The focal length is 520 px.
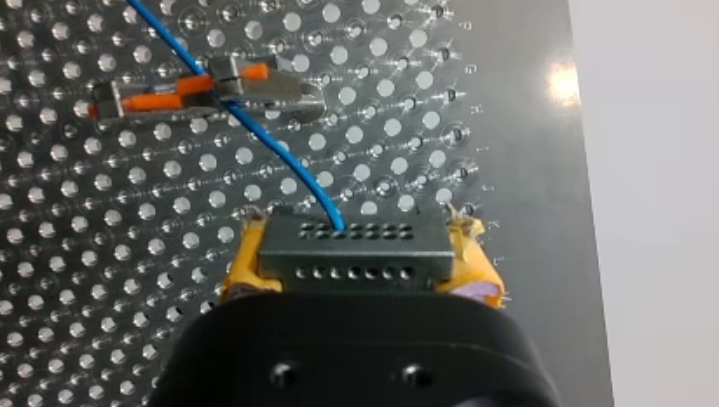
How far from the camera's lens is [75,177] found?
296 mm

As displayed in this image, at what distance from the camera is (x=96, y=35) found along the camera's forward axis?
0.921 ft

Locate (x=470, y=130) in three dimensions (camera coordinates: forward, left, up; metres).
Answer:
(0.295, -0.062, 0.041)

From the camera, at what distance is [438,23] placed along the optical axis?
286 mm

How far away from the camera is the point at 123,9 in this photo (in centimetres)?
27.8

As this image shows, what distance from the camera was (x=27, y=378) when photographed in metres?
0.318

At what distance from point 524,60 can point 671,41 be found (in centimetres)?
8.6

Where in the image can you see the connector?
(353,248)

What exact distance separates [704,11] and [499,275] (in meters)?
0.184

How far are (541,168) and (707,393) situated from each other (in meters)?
0.183

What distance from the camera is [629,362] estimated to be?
0.326m

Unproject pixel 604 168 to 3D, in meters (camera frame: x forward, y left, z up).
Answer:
(0.307, -0.142, 0.020)

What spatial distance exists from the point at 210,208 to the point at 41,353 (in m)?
0.140

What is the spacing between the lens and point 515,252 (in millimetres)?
307

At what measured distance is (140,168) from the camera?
0.294 meters
